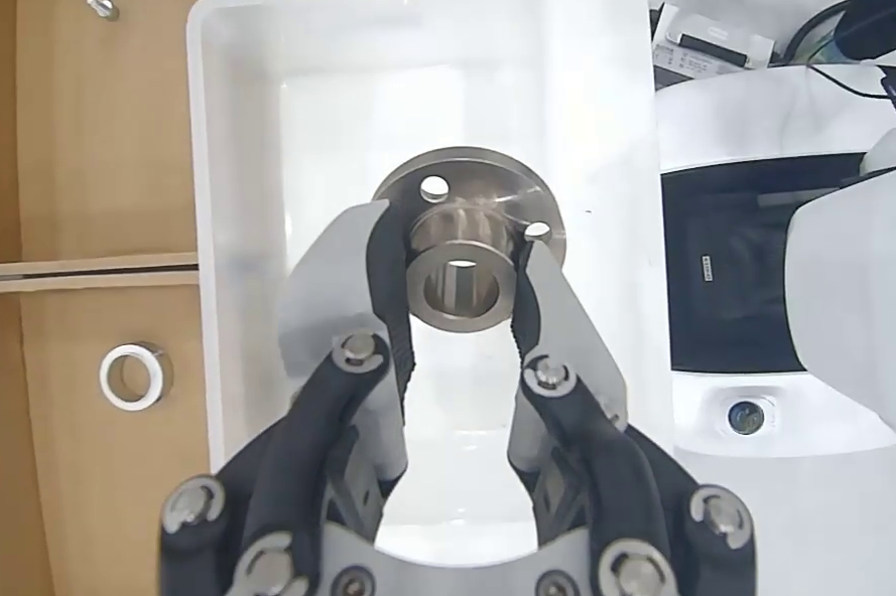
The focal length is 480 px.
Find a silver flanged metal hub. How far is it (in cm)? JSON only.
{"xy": [467, 205], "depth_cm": 12.4}
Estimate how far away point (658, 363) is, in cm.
34.5
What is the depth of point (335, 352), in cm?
8.4
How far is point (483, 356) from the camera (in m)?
0.351
